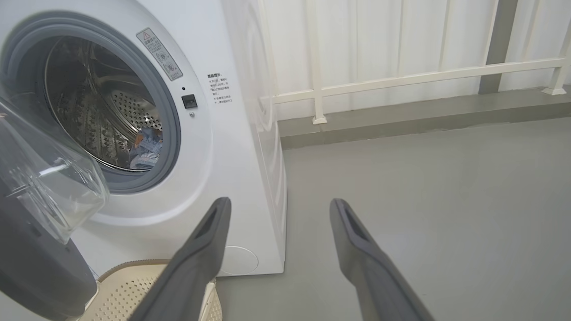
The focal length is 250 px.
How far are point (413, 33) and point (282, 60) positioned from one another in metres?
0.603

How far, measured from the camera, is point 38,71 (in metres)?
0.455

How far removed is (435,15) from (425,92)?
0.354 meters

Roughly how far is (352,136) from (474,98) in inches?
26.56

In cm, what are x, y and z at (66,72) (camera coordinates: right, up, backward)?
(-55.6, 22.5, -61.4)

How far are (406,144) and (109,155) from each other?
44.27 inches

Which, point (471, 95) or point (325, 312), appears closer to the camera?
point (325, 312)

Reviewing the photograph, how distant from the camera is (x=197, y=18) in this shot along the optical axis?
352mm

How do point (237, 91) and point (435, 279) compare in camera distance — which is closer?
point (237, 91)

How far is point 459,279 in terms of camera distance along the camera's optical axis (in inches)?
21.36

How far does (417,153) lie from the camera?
1.054 m

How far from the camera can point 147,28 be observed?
373 mm

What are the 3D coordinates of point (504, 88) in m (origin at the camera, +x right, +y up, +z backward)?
(1.124, 0.372, -1.353)

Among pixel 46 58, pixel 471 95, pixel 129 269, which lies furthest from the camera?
pixel 471 95

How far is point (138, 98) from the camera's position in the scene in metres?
0.775

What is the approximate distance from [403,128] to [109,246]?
48.02 inches

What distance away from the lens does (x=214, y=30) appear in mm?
358

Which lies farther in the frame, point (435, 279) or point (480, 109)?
point (480, 109)

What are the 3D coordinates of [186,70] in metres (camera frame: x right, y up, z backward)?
(-0.157, 0.140, -0.398)

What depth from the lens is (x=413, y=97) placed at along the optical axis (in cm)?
137.5

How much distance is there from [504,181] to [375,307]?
1.021 metres

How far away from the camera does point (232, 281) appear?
2.008 feet

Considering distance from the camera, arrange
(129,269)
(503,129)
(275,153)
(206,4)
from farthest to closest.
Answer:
(503,129) > (275,153) > (129,269) > (206,4)
